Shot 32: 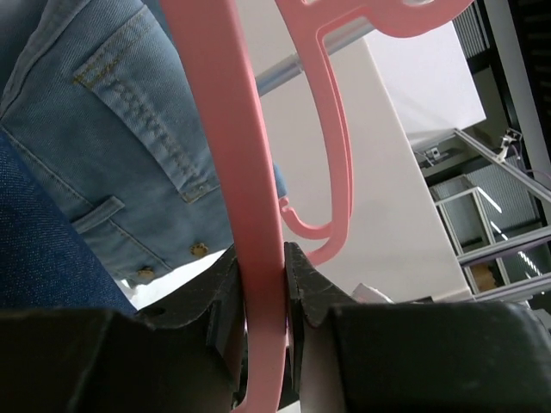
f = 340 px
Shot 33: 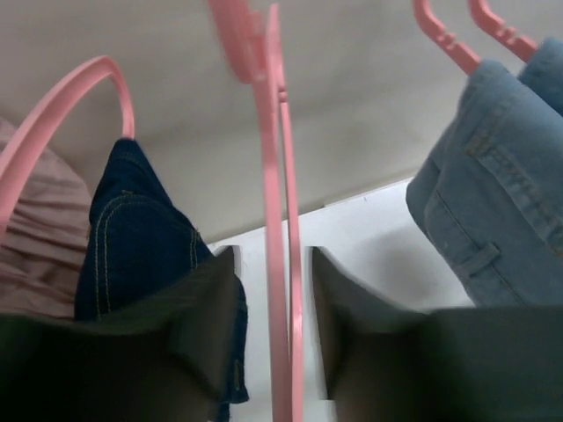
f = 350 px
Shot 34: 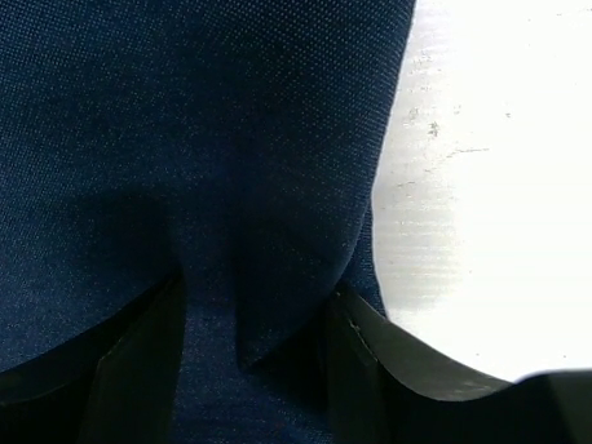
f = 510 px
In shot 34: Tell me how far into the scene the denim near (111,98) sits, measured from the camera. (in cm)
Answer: About 13.0 centimeters
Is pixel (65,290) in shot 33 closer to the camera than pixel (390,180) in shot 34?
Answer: No
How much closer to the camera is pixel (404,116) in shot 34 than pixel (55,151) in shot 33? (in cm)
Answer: 27.9 centimeters
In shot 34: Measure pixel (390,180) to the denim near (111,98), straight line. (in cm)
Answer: About 7.7 centimeters
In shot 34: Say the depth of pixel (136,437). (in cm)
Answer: About 9.6 centimeters
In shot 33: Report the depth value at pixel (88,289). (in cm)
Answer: About 22.6 centimeters
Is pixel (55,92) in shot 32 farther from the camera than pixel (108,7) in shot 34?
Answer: Yes
